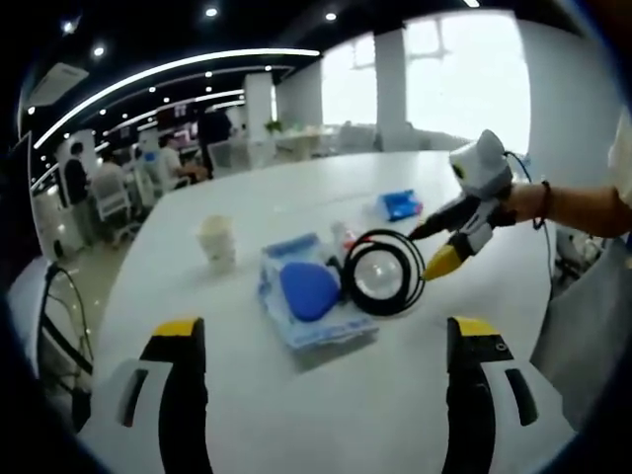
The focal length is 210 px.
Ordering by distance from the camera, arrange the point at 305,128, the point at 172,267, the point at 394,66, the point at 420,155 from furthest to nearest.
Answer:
1. the point at 305,128
2. the point at 394,66
3. the point at 420,155
4. the point at 172,267

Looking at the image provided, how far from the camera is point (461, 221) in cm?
24.9

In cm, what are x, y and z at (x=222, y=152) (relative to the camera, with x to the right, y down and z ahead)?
(-97.5, -76.2, 174.9)

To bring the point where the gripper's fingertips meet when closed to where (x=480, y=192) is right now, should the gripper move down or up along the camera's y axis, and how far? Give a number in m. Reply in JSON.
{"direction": "up", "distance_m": 0.097}

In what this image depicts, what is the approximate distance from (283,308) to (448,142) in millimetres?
2647

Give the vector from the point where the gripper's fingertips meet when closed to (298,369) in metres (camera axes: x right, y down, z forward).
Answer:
(-0.024, 0.093, 0.059)

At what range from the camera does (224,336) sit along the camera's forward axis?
8.45 inches

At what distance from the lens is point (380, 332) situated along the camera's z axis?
0.220m

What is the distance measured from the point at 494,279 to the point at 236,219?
575mm

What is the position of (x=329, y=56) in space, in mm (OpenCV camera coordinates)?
(113, -3712, 3304)

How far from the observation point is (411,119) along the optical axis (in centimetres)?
240.8

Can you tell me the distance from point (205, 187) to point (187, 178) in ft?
5.285

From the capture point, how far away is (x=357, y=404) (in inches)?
5.75

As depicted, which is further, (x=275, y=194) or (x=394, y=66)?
(x=394, y=66)

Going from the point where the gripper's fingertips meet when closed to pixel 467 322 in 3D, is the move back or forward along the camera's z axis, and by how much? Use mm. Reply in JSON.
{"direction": "back", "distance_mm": 43}

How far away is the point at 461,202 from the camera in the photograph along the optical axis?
0.804 feet

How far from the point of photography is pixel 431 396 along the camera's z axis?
0.139 meters

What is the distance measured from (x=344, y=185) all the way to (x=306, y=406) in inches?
25.44

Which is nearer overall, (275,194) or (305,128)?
(275,194)

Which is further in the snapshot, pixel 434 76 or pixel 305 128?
pixel 305 128

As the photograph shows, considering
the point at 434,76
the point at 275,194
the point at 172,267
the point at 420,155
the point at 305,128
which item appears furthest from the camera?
the point at 305,128

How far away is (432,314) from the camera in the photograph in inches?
9.16

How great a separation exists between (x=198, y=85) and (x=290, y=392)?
6.486 meters

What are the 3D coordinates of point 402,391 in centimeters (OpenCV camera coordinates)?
(7.7, 15.8, 15.2)

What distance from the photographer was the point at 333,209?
20.54 inches

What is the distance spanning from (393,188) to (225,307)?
605 millimetres

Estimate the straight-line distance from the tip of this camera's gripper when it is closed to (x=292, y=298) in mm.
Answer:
146
